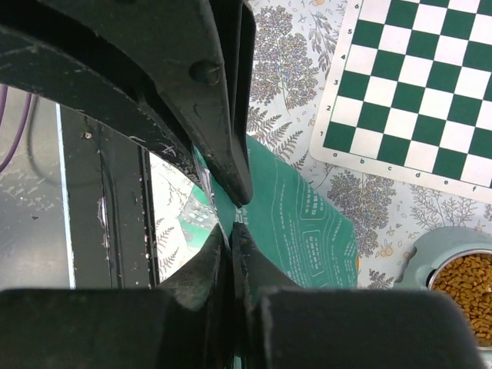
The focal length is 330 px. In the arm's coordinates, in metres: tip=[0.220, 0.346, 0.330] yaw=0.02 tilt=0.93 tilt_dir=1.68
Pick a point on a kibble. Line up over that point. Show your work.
Kibble: at (470, 280)
Spot straight below the gripper: (262, 211)
Error right in the picture ≈ 0.257 m
Error up in the picture ≈ -0.087 m
Picture right, in the arm's axes = (cos(yaw), sin(yaw)) = (cos(0.02), sin(0.02)) = (1.000, 0.020)
Picture up, in the arm's axes = (-sin(yaw), cos(yaw)) = (-0.020, 1.000)
Move = error right × picture right + error up × picture up = 0.257 × (1.000, 0.020) + (-0.087) × (-0.020, 1.000) = (0.259, -0.082) m
New position = tip + move = (0.220, 0.346) + (0.259, -0.082) = (0.479, 0.264) m
Distance to move = √(0.259² + (-0.082)²) = 0.272 m
Lined up to begin with (within 0.02 m)? 0.272 ≥ 0.02, so no
